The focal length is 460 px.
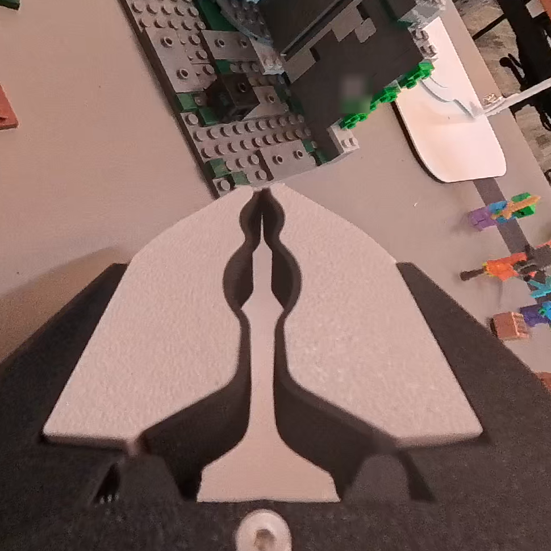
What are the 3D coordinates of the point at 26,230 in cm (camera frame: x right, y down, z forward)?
(-7.8, -1.5, 14.0)

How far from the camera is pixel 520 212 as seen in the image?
320mm

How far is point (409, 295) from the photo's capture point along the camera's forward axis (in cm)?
9.0

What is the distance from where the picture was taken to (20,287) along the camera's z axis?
0.444ft

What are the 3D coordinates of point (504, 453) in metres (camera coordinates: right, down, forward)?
(0.031, 0.023, 0.066)

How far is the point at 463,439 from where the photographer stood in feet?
0.222

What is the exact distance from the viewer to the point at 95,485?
0.061m

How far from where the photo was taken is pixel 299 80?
0.776ft

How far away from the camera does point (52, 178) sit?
14.9 cm

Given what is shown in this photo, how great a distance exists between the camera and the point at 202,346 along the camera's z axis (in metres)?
0.079

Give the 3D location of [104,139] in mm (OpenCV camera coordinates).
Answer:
(-65, -52, 165)

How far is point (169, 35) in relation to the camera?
0.628 ft
